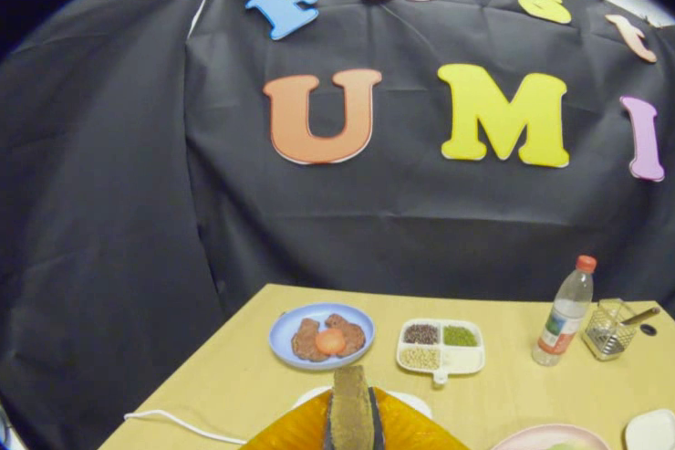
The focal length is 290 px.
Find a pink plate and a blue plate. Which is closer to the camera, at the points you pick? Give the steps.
Pink plate: pixel (533, 440), depth ≈ 27.7 cm
Blue plate: pixel (317, 312), depth ≈ 62.5 cm
Compare the depths: 27.7 < 62.5
Closer: pink plate
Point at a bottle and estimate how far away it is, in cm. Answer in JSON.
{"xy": [573, 298], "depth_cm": 39.2}
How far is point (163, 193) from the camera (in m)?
0.634
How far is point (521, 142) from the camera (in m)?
0.637
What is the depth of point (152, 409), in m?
0.329
